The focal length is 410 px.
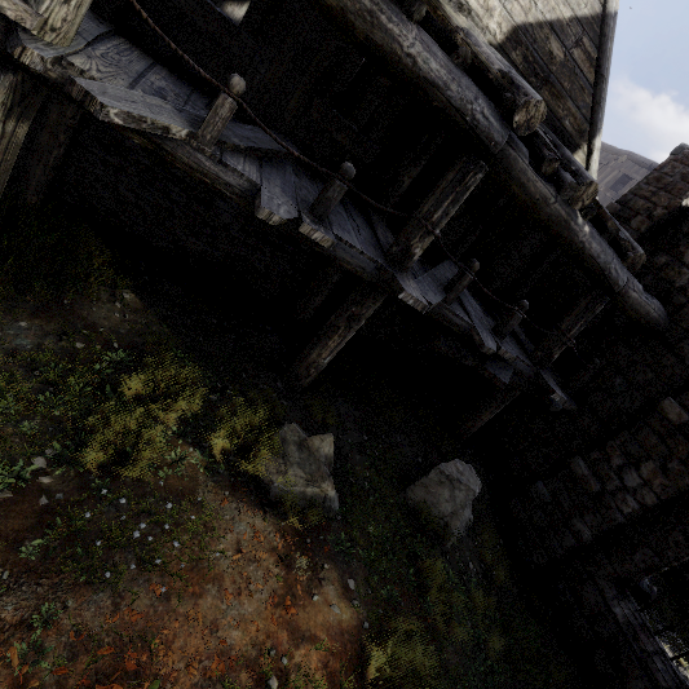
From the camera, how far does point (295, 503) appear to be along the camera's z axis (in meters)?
5.02

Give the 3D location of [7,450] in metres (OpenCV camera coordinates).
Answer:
(-3.12, 0.98, 3.76)

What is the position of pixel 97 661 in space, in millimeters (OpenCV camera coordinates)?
(-1812, 2319, 3003)

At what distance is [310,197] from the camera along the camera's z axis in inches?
229

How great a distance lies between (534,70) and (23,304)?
28.5 feet

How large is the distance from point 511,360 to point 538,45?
210 inches

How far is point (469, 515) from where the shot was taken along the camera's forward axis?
754cm

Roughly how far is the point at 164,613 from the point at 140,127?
14.2 feet

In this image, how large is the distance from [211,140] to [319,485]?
13.8 ft

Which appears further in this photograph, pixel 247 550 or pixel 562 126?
pixel 562 126

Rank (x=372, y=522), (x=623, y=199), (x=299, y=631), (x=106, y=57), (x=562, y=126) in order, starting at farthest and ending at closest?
1. (x=623, y=199)
2. (x=562, y=126)
3. (x=372, y=522)
4. (x=106, y=57)
5. (x=299, y=631)

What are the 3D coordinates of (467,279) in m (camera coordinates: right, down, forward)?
(1.95, -1.03, 6.66)

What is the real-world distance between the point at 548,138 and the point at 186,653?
811cm

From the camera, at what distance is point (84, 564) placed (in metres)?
3.39

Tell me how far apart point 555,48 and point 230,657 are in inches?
378

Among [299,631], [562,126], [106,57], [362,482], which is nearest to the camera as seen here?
[299,631]

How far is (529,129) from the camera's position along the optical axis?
525 cm

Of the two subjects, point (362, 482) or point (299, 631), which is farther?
point (362, 482)

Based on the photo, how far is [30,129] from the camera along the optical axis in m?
5.60

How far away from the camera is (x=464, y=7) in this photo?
5.81m

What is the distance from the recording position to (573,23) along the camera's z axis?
6.89 metres

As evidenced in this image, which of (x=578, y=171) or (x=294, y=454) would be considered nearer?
(x=294, y=454)

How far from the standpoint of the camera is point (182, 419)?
513 cm
